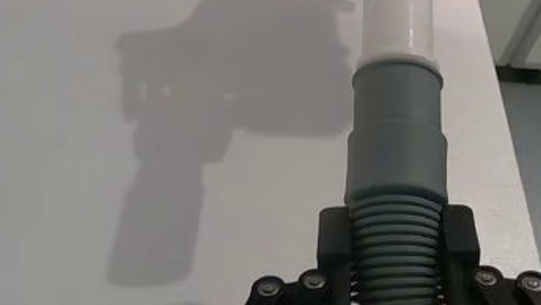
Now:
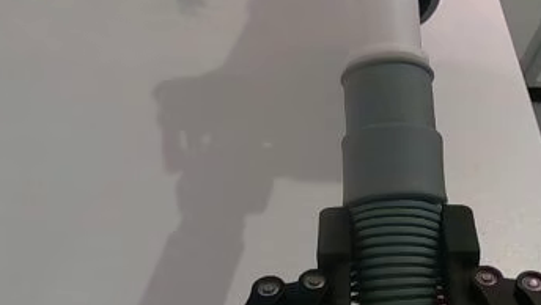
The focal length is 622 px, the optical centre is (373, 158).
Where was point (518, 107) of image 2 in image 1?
[479, 70]
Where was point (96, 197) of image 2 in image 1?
[53, 142]
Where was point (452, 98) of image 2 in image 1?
hidden
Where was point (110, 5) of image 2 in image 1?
out of view
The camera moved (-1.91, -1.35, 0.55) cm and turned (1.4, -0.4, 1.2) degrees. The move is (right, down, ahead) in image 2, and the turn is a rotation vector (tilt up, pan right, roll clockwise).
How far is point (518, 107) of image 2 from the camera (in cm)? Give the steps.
Same point in image 1: (479, 70)
Lens distortion: small
Corrected for the turn = (479, 70) rotated by (-1.4, 0.4, -1.2) degrees = (481, 83)
Parallax in x = 481 − 518 = -37 px
Pixels from centre = 481 − 373 = 108 px
Depth = (focal length × move right − pixels from centre × move ahead) ÷ parallax = (622 × (-1.91) − 108 × 0.55) ÷ (-37) = (-1188.02 − 59.4) ÷ (-37) = -1247.42 ÷ (-37) = 33.7 cm
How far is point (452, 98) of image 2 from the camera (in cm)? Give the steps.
Same point in image 1: hidden, so can't triangulate
Estimated depth ≈ 33.1 cm
